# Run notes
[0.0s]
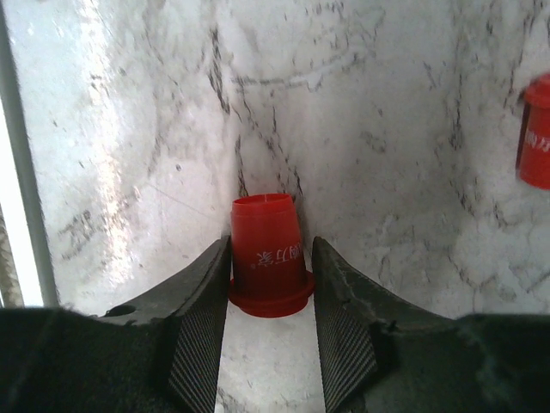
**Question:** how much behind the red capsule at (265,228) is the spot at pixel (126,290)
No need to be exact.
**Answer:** 0.03 m

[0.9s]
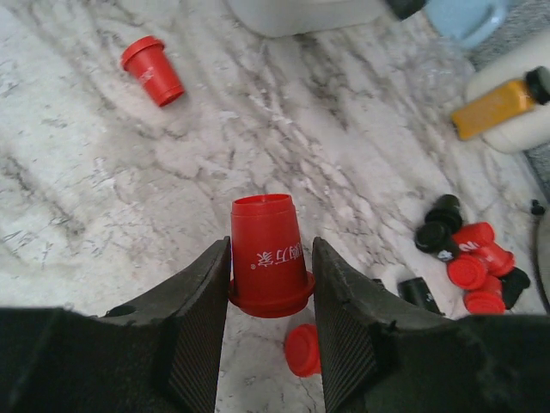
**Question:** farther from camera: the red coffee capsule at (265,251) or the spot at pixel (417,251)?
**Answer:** the spot at pixel (417,251)

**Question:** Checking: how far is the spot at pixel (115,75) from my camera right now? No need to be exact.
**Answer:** 0.26 m

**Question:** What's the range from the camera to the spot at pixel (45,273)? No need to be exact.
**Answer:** 0.20 m

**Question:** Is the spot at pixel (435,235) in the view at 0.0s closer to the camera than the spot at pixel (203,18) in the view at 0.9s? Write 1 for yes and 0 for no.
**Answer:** 1

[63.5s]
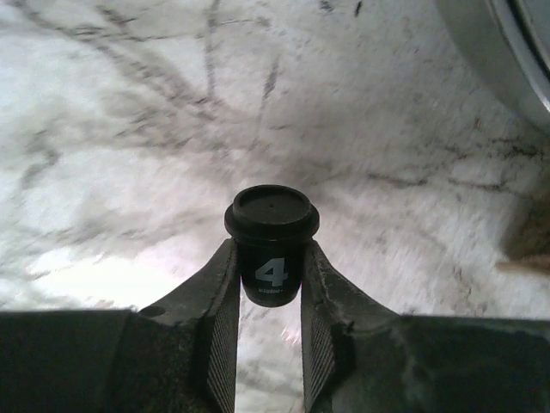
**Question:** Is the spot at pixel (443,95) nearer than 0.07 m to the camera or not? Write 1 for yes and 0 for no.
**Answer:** 0

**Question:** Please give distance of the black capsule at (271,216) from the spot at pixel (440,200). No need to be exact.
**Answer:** 0.10 m

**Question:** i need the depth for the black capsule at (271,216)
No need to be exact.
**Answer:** 0.12 m

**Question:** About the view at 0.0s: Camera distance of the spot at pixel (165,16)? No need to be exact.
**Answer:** 0.12 m

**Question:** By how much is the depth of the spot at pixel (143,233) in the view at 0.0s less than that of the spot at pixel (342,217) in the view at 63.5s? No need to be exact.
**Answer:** 0.03 m

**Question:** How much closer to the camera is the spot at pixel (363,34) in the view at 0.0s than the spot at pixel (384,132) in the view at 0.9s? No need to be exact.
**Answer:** 0.26 m

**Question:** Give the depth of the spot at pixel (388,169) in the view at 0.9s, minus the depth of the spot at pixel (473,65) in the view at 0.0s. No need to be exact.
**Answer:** 0.23 m

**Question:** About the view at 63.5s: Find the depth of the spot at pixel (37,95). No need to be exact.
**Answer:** 0.16 m

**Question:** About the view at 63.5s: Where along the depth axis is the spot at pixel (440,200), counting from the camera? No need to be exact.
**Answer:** 0.18 m

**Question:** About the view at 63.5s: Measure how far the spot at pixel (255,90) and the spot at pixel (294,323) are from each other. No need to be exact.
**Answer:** 0.13 m

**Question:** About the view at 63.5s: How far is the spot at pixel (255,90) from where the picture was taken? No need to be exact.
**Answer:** 0.16 m

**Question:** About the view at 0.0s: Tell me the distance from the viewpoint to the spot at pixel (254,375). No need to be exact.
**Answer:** 0.18 m

